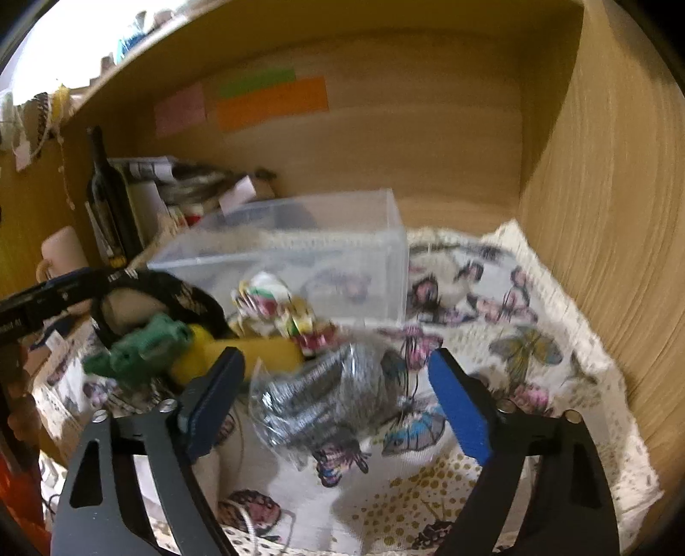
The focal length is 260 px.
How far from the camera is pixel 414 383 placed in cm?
16.4

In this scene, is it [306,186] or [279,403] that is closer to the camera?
[279,403]

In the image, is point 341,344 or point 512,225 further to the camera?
point 512,225

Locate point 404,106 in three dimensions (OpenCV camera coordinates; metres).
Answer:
(0.105, -0.270, 0.328)

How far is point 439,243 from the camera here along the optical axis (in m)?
0.327

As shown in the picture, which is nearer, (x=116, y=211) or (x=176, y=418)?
(x=176, y=418)

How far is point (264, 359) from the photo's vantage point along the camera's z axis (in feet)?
0.516

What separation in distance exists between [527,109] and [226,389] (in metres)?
0.477

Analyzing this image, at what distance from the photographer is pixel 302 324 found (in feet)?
0.493

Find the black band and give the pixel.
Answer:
[171,291]

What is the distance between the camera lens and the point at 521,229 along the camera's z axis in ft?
1.160

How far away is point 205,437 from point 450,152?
442 millimetres

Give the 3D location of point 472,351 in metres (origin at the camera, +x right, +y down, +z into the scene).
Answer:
(0.100, 0.050, 0.169)

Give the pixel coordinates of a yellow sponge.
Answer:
(253,355)

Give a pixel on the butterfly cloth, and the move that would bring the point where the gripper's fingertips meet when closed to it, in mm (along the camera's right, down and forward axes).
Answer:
(513, 342), offset (126, 6, 25)

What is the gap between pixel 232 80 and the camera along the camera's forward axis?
34.1 centimetres

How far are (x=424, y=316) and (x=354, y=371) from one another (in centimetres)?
10.8

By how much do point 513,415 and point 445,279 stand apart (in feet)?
0.745

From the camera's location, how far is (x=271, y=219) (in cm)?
36.3

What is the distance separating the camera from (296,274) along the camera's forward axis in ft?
0.702
